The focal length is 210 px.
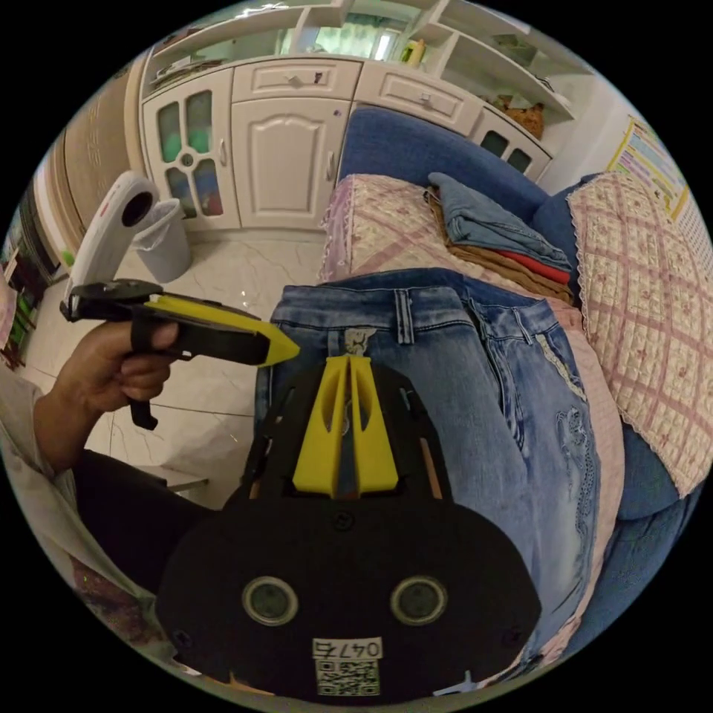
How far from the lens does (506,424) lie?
212 millimetres

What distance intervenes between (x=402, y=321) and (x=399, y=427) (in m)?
0.207

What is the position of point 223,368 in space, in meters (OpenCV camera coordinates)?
(-0.595, 0.019, 0.803)

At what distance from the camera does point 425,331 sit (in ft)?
0.845

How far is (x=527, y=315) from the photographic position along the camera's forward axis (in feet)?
1.152

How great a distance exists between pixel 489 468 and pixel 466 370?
118 mm

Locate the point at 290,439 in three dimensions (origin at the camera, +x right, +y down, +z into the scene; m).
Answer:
(-0.026, 0.028, 0.072)

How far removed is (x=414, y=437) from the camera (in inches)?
2.92

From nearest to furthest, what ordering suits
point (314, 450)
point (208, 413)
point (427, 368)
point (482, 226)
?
1. point (314, 450)
2. point (427, 368)
3. point (482, 226)
4. point (208, 413)

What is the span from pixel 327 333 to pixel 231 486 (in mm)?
780

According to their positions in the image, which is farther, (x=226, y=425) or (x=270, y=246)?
(x=270, y=246)

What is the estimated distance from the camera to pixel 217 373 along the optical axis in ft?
2.584

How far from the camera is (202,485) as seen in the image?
1.964ft

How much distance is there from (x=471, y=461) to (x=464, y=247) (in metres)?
0.461

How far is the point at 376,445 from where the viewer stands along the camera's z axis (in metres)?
0.072

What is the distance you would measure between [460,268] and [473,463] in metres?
0.383

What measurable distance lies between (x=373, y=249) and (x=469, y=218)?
10.64 inches

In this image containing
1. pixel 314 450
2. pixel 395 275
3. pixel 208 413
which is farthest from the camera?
pixel 208 413

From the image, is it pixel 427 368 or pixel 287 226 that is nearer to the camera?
pixel 427 368

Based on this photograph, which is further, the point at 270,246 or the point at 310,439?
the point at 270,246

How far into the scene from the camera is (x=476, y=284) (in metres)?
0.343

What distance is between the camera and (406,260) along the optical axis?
364 mm

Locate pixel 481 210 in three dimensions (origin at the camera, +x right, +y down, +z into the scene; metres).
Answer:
(0.308, -0.388, 0.396)
